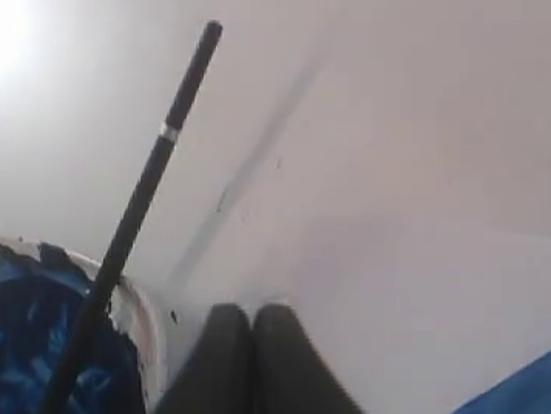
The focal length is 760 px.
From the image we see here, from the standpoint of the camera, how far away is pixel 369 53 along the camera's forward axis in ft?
1.19

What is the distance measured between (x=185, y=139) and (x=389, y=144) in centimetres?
12.5

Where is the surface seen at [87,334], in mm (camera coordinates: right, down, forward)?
(-104, 70, 420)

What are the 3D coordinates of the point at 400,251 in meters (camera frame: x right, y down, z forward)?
(0.054, 0.019, 0.334)

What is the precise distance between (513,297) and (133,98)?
25.0 cm

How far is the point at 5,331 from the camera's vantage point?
1.520 feet

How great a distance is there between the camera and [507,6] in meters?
0.33

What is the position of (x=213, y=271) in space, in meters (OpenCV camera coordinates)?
(-0.032, 0.033, 0.389)

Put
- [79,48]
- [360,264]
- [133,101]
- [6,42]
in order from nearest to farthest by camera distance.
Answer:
[360,264] → [133,101] → [79,48] → [6,42]

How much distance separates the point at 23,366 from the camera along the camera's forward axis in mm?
447

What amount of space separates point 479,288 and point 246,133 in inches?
5.72

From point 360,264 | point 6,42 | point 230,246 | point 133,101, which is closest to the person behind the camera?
point 360,264

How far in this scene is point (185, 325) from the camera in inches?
15.41

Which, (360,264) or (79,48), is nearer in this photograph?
(360,264)

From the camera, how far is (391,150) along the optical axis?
0.35 metres

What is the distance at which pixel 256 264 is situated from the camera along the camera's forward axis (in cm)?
37.5

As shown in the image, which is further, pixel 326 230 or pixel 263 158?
pixel 263 158

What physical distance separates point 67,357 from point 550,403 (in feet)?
0.84

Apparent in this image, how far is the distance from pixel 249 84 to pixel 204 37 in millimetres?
46

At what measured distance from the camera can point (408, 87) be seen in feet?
1.14

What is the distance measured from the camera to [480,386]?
0.30 metres

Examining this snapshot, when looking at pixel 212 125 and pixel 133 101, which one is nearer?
pixel 212 125

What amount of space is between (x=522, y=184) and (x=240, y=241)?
0.459 ft
